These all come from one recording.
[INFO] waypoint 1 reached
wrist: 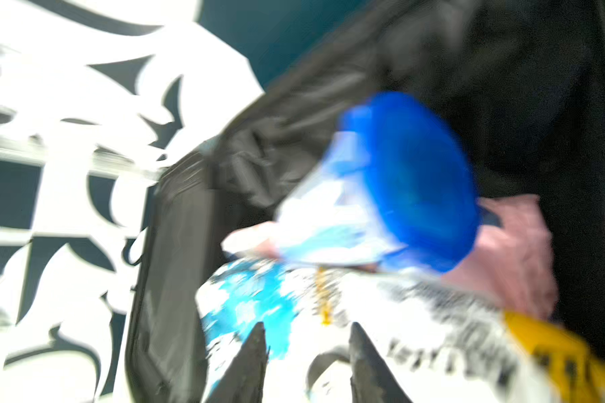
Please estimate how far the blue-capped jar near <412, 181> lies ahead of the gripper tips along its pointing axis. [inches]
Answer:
About 1.3 in.
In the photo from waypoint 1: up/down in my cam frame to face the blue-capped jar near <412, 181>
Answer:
Up.
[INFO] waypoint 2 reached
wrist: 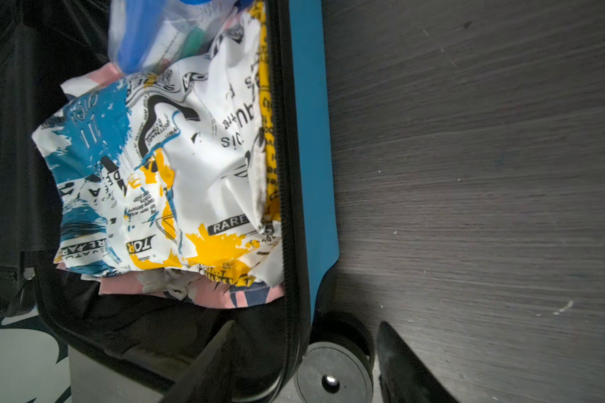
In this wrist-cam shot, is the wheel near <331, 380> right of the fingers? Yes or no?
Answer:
Yes.
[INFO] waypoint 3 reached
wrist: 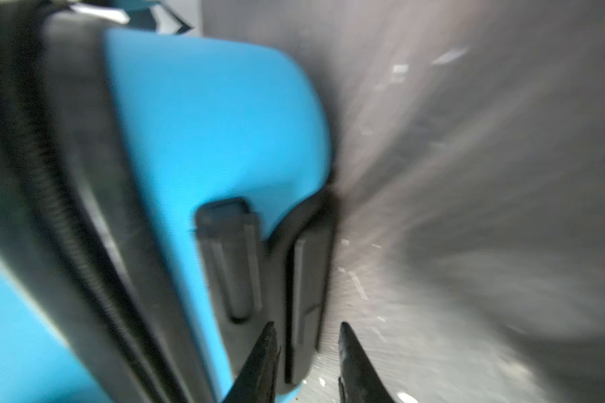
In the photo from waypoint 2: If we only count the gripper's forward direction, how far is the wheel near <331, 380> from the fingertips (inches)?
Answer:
About 1.1 in.
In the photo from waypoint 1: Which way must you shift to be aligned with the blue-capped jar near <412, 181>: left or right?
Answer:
Right.
